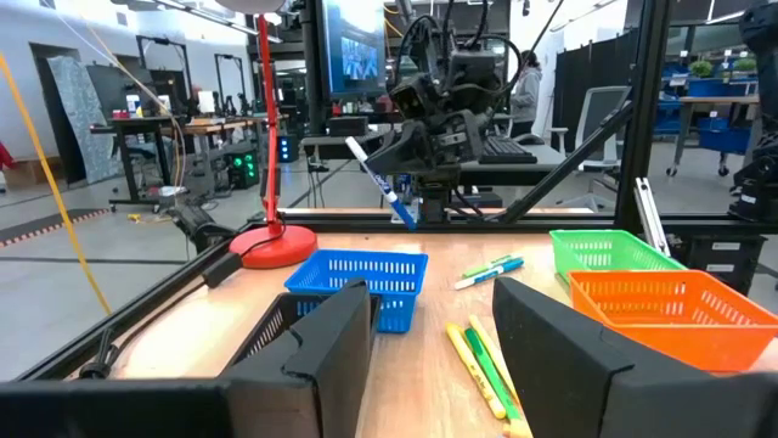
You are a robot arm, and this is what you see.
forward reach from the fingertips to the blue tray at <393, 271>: 37 cm
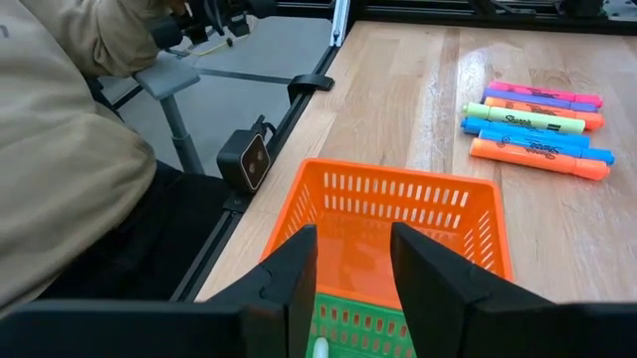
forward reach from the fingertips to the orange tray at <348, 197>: 16 cm
